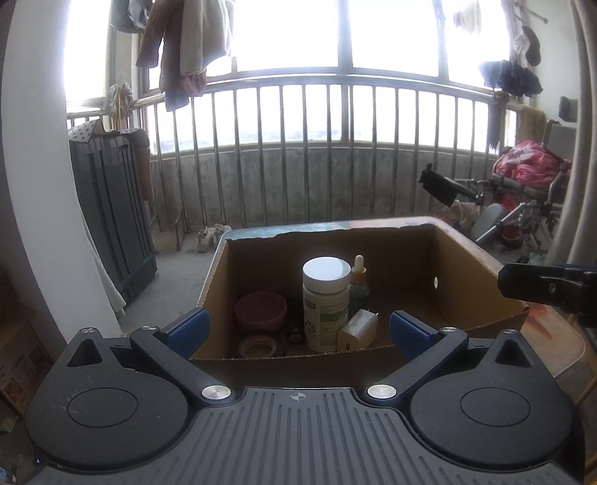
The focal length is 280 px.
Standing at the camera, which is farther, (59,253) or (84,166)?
(84,166)

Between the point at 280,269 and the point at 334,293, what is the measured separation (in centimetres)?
14.1

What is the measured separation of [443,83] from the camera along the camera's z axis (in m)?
1.440

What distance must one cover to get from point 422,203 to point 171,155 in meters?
1.829

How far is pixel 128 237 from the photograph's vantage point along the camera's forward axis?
112.8 centimetres

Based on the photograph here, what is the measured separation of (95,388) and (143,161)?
4.675ft

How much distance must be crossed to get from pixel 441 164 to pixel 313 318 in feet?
5.821

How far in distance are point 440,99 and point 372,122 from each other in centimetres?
52.2

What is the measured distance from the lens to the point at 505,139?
1449 millimetres

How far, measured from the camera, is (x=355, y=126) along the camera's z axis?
1636mm

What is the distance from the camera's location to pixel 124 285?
1.087 meters

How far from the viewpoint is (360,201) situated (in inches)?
72.45

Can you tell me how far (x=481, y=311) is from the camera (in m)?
0.297

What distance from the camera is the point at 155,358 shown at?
7.3cm

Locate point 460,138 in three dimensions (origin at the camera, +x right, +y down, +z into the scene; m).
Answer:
(1.126, -0.766, 1.561)

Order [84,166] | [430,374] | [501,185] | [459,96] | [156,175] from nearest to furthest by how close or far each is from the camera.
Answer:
1. [430,374]
2. [84,166]
3. [501,185]
4. [459,96]
5. [156,175]

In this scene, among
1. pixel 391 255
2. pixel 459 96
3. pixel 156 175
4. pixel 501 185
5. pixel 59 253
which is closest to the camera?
pixel 391 255

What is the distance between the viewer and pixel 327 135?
1671 millimetres

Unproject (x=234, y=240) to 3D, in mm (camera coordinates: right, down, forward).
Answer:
(-95, -14, 414)

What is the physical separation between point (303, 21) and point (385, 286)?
1837 millimetres

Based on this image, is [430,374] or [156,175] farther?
[156,175]

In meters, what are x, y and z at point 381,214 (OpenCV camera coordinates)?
(0.585, -0.249, 1.867)

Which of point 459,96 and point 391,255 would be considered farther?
point 459,96
